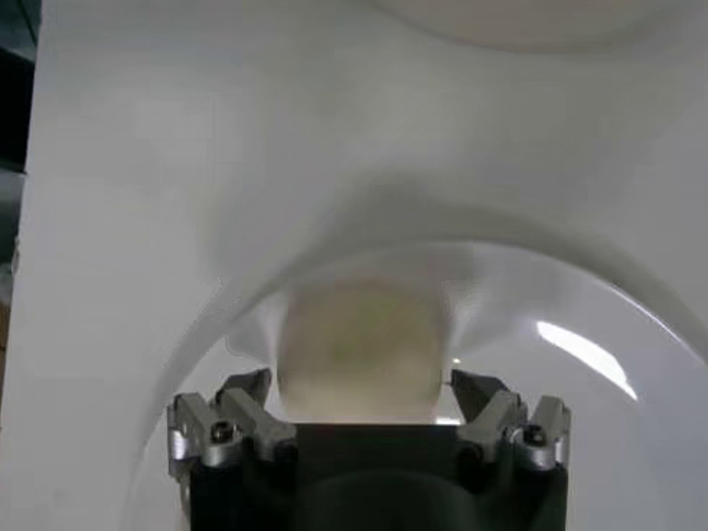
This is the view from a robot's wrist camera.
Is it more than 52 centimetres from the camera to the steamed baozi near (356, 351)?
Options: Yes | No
No
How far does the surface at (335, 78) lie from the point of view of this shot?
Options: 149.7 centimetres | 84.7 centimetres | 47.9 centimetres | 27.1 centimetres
27.1 centimetres
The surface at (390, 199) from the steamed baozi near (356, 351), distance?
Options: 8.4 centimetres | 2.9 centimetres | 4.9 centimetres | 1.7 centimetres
8.4 centimetres
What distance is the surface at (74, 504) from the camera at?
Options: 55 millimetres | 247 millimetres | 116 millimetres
247 millimetres
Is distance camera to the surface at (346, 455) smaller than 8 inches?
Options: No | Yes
Yes
